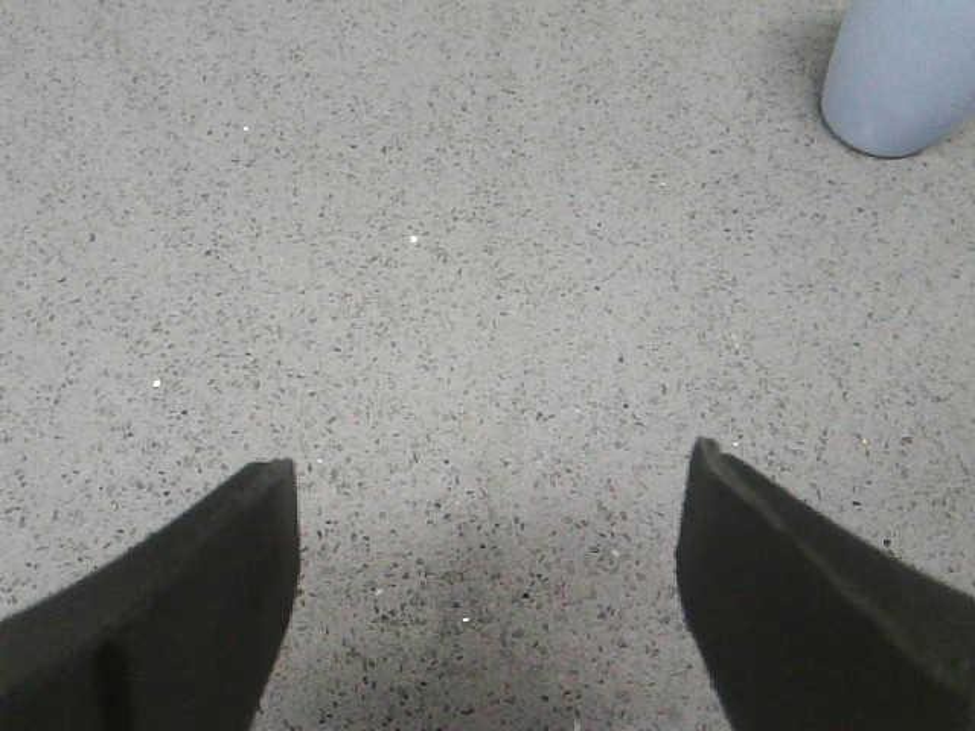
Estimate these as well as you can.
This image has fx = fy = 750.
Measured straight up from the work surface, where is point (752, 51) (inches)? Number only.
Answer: 0.0
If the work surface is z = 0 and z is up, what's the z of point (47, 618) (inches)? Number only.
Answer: 7.4
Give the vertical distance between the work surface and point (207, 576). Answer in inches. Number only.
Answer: 6.9
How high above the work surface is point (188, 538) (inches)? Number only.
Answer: 6.9
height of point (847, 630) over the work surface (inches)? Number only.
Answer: 7.3
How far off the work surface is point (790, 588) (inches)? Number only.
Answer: 7.0
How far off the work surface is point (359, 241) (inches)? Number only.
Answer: 0.0
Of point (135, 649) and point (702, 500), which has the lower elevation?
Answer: point (702, 500)
